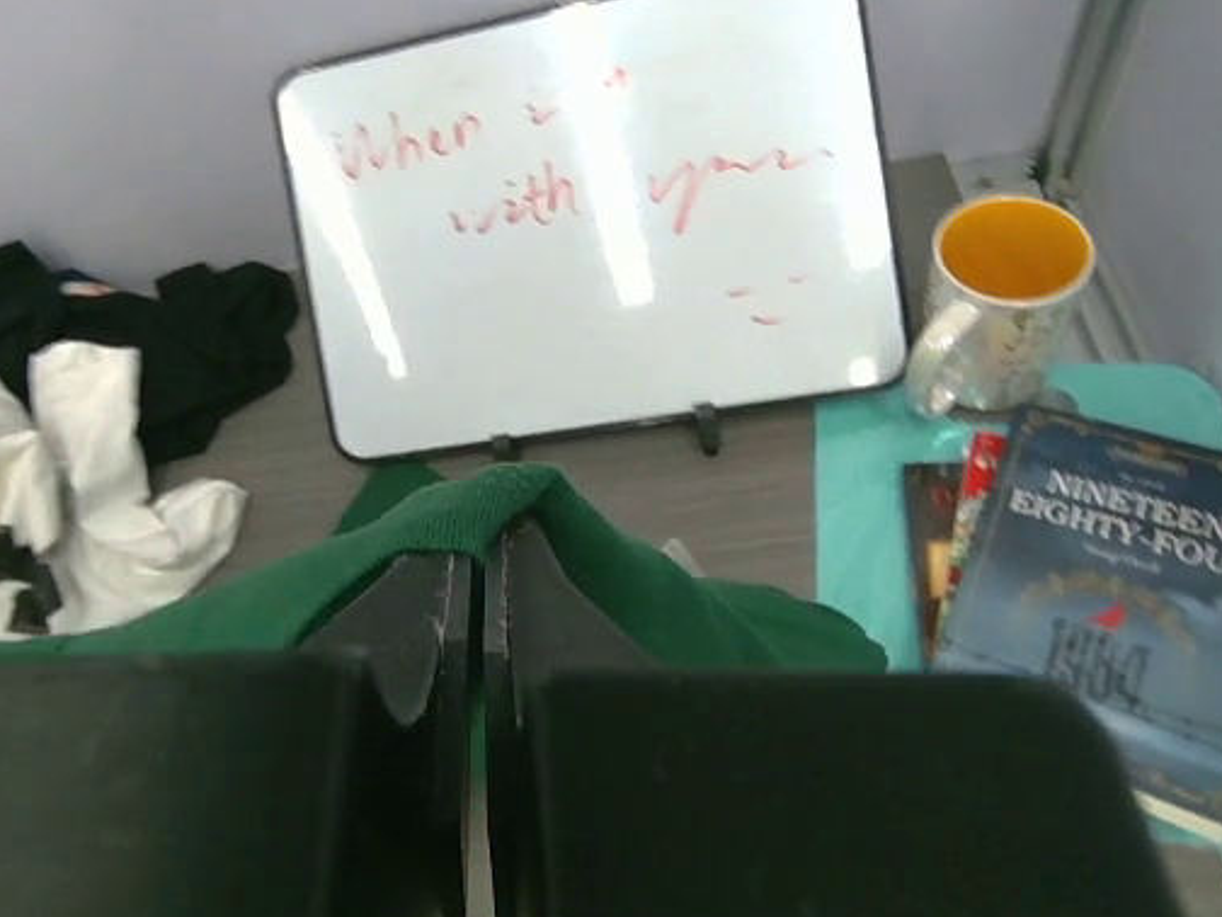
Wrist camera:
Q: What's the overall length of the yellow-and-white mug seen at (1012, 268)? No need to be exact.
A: close to 14 cm
